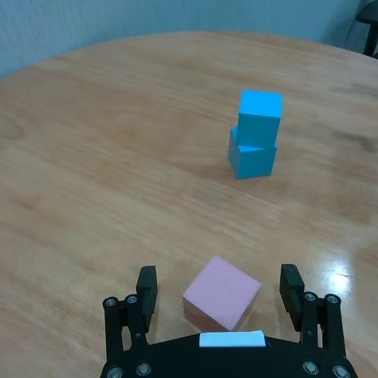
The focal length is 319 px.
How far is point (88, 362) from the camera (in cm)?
16.8
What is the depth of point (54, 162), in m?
0.28
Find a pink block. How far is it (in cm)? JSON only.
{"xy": [221, 295], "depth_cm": 16.3}
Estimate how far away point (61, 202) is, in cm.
24.5
